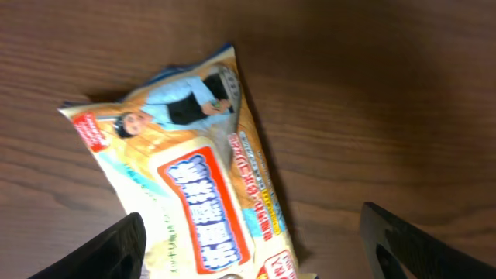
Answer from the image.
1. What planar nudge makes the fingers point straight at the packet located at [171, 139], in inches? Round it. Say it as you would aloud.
left: two inches, then up: zero inches
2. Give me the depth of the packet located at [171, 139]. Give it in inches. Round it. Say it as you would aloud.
six inches
